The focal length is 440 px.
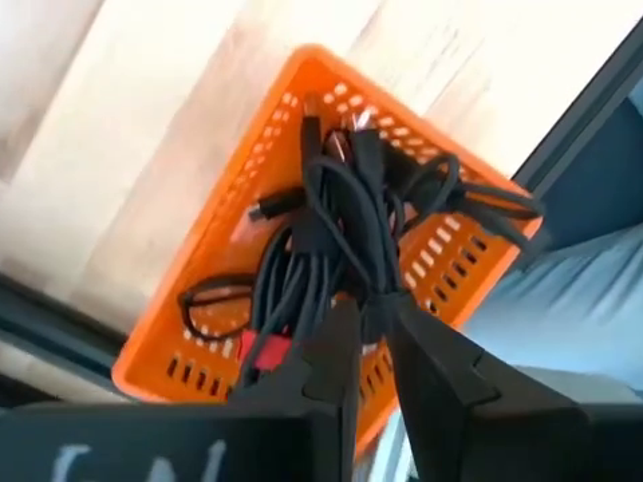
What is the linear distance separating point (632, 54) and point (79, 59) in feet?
0.850

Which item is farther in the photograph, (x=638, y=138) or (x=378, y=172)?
(x=638, y=138)

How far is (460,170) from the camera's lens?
16.6cm

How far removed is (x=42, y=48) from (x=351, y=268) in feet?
0.528

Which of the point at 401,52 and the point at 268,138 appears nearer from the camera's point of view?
the point at 268,138

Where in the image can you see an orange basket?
[228,201]

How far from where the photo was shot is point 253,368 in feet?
0.580

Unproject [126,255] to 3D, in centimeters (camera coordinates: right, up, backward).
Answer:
(-9.8, -0.7, -22.2)

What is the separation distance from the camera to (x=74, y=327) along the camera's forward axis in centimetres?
22.1

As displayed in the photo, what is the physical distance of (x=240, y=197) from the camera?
0.198 metres

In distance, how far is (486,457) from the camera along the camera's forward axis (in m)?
0.055

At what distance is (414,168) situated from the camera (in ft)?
0.595

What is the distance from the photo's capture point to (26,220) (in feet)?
0.695

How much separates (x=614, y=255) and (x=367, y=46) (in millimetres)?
446

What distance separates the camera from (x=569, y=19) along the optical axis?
0.200 m

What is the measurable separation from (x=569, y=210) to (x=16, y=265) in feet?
1.803

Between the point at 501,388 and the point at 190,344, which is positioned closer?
the point at 501,388

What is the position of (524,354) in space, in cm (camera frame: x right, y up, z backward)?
(26.0, -14.5, -54.1)
